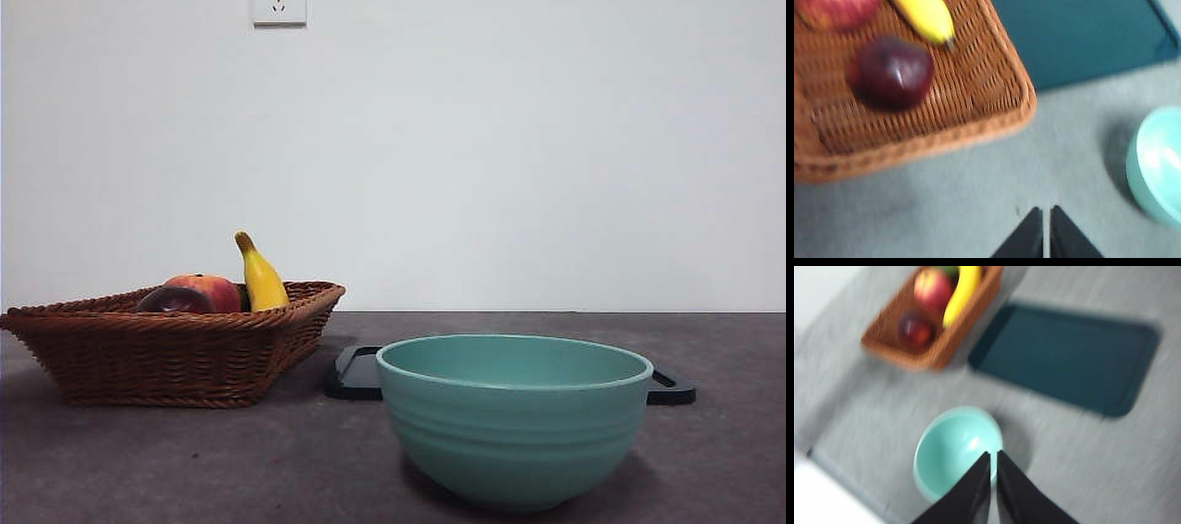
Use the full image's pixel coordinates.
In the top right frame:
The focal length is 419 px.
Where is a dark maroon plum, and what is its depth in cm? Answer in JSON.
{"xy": [891, 70], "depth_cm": 30.7}
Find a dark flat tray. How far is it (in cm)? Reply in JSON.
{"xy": [1078, 21], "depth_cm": 50.2}
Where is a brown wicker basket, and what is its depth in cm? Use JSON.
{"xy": [929, 126], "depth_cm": 36.5}
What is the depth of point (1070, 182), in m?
0.400
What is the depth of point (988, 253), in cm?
34.0
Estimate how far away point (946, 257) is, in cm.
32.7
